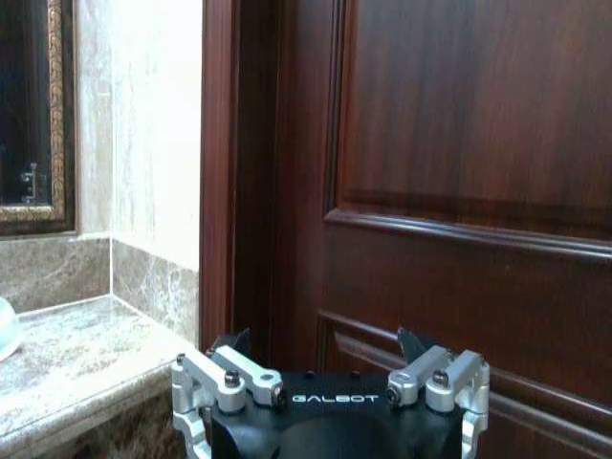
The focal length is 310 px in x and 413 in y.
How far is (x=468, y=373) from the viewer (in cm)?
14.8

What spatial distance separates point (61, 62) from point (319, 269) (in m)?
0.654

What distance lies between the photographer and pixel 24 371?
1.617ft

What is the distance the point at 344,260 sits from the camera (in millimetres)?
546

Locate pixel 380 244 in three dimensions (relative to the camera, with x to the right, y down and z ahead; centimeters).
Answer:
(11.4, 1.3, 50.8)

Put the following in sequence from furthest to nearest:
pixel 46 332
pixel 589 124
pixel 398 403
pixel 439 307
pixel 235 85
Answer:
pixel 46 332, pixel 235 85, pixel 439 307, pixel 589 124, pixel 398 403

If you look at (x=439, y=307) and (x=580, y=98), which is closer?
(x=580, y=98)

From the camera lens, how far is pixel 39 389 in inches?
18.00

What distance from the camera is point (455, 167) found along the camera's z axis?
1.445ft

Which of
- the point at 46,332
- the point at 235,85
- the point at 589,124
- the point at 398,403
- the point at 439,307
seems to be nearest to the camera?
the point at 398,403

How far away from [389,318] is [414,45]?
1.042 feet

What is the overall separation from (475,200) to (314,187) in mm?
266

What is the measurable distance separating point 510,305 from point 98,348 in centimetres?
67.7

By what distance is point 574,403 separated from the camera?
376mm

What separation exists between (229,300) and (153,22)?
50.2 centimetres

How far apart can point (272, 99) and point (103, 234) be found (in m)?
0.526

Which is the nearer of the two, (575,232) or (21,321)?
(575,232)

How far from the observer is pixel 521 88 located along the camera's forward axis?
15.50 inches

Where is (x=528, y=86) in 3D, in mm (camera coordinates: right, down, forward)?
(273, -138, 390)

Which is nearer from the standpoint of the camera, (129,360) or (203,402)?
(203,402)

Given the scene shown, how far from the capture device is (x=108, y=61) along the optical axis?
30.61 inches

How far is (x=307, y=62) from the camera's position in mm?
570

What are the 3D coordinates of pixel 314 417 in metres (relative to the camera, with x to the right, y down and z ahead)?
(0.002, 0.055, 0.124)
